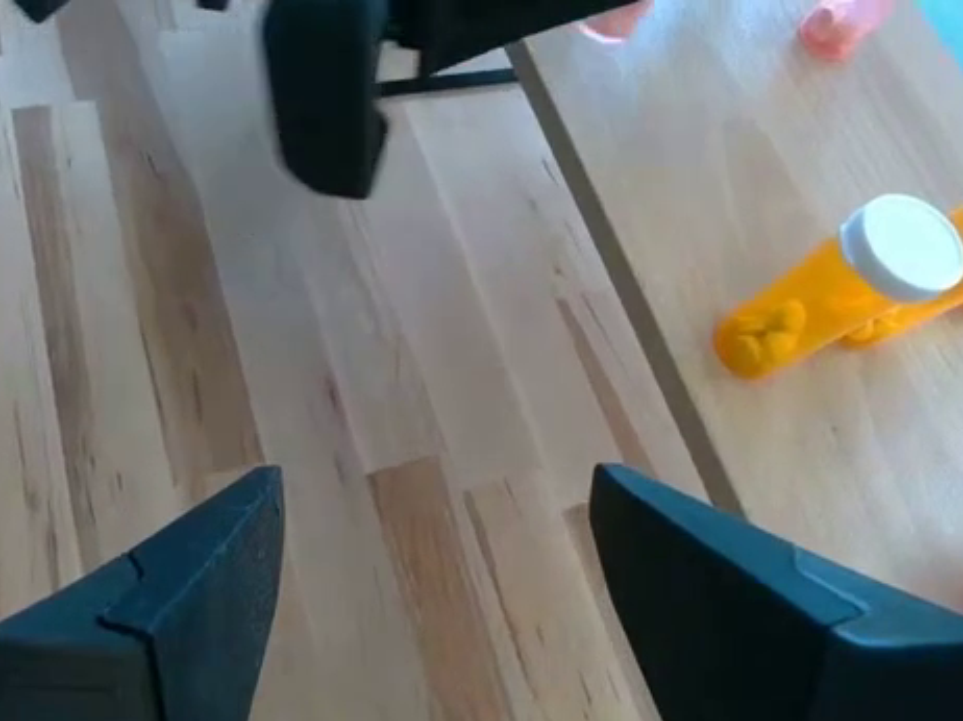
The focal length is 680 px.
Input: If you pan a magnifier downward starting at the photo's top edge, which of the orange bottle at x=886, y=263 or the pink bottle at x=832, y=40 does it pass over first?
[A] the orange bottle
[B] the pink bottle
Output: B
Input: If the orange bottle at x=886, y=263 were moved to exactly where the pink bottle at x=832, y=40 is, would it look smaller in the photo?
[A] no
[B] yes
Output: B
